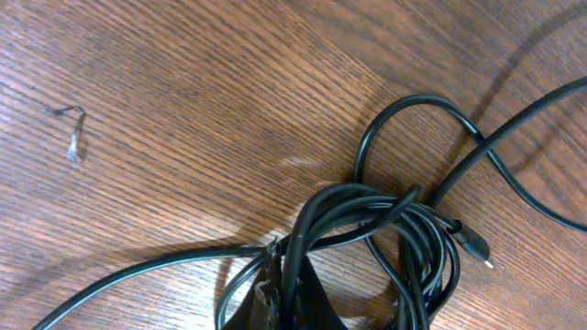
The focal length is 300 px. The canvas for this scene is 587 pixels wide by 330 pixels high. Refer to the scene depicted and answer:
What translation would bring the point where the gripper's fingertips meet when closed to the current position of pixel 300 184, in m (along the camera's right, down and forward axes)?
(0.003, -0.027, 0.010)

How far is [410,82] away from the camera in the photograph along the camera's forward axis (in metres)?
0.10

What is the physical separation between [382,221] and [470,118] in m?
0.06

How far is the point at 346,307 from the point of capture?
0.13m

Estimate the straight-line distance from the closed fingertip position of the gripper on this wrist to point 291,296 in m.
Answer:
0.03

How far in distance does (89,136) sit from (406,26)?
0.10 meters

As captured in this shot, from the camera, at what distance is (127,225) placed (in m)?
0.09

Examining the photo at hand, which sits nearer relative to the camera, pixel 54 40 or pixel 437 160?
pixel 54 40

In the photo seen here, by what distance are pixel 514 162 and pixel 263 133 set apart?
4.39 inches

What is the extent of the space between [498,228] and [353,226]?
0.250 feet

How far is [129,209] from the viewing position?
0.09 meters

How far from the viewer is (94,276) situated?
0.310 ft

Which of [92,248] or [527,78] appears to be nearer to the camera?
[92,248]

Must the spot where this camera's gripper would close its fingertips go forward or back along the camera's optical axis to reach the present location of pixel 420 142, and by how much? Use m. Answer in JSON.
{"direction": "forward", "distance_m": 0.018}

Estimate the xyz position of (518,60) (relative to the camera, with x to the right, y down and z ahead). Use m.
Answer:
(0.088, -0.041, 0.115)

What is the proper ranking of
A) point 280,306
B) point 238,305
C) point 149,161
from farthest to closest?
point 238,305
point 149,161
point 280,306

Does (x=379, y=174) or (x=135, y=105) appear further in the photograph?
(x=379, y=174)

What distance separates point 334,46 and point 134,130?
0.07 m

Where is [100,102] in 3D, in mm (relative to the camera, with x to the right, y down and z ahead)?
(-54, -18, 82)

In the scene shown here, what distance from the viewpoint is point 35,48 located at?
7.5cm

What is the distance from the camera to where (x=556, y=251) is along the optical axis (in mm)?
154

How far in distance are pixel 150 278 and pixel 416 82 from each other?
115 millimetres

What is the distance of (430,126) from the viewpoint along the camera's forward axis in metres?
0.11

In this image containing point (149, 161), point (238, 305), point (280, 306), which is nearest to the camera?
point (280, 306)

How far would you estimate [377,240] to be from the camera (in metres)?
0.12

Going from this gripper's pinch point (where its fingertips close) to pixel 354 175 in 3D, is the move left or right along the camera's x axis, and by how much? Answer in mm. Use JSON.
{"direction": "right", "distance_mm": 23}

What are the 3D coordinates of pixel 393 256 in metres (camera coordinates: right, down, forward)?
(0.042, 0.038, 0.125)
